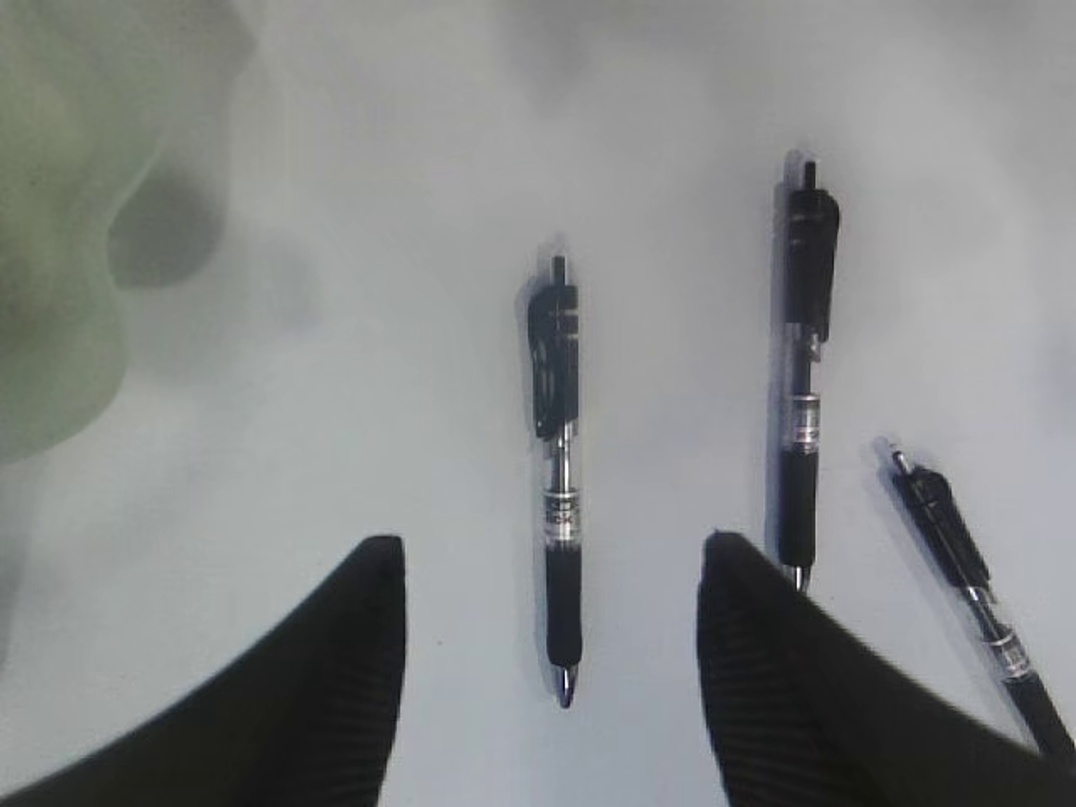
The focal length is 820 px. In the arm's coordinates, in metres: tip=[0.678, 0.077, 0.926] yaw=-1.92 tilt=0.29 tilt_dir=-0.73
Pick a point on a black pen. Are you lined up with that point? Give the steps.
Black pen: at (812, 214)
Going straight down, the gripper lands at: (498, 428)
Gap right in the picture ≈ 0.099 m
Gap up in the picture ≈ 0.068 m
Picture right, in the arm's axes = (cos(yaw), sin(yaw)) = (cos(-1.92), sin(-1.92)) = (-0.342, -0.940)
Picture up, in the arm's axes = (-sin(yaw), cos(yaw)) = (0.940, -0.342)
Move = gap right × picture right + gap up × picture up = 0.099 × (-0.342, -0.940) + 0.068 × (0.940, -0.342) = (0.030, -0.116) m
Target = tip + move = (0.678, 0.077) + (0.030, -0.116) = (0.708, -0.039) m
Length of the move = √(0.030² + (-0.116)²) = 0.120 m
Lined up (within 0.02 m)? 0.120 ≥ 0.02, so no
